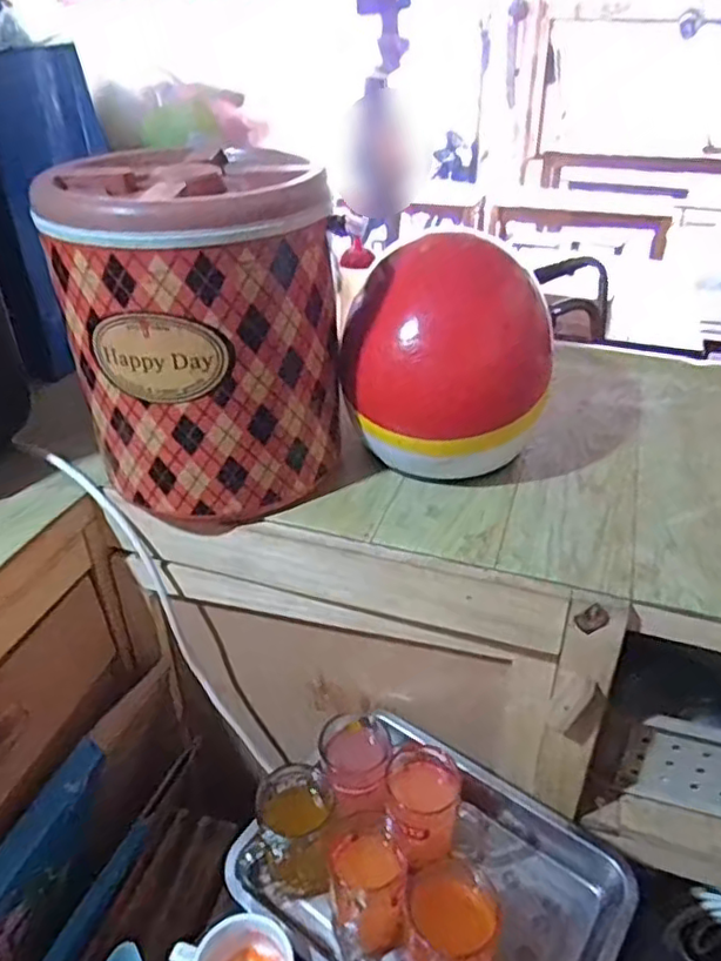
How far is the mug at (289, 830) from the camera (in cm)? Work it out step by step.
Opposite edges: (294, 763), (293, 895)
True size ≈ 13.0 cm
Apparent size = √((294 - 293)² + (895 - 763)²) = 132 px
Focal length ≈ 700 px
Depth = focal length × true size / apparent size = 700 × 13.0 / 132 = 68.9 cm
